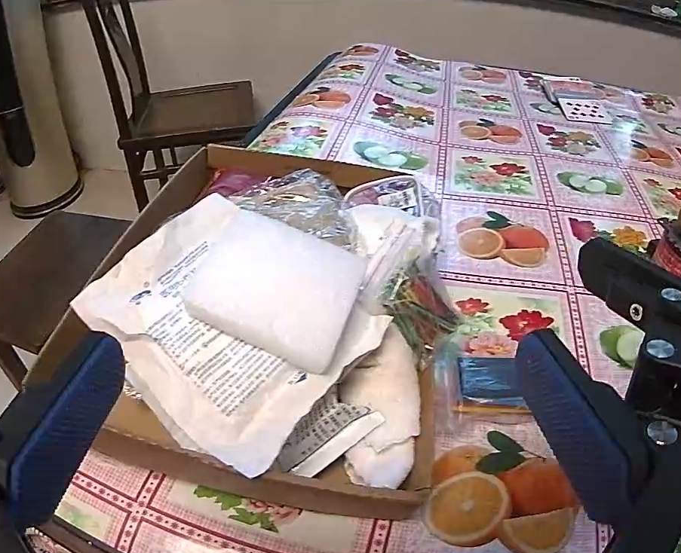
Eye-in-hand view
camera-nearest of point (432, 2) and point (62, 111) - point (432, 2)
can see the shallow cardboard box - yes
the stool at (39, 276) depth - 74.0 cm
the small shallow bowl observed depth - small shallow bowl not found
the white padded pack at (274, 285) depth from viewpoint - 23.1 cm
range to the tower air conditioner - 114.5 cm
